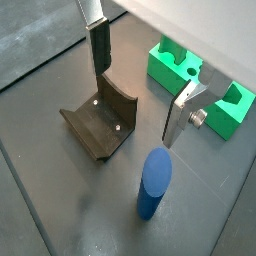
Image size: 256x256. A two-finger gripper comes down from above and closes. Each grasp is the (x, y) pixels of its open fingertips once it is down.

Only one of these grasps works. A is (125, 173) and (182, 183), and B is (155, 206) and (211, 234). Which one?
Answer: A

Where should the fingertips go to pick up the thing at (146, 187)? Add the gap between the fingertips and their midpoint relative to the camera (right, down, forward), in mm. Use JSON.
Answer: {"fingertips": [[134, 174], [173, 190]], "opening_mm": 58, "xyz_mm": [40, 58, 221]}

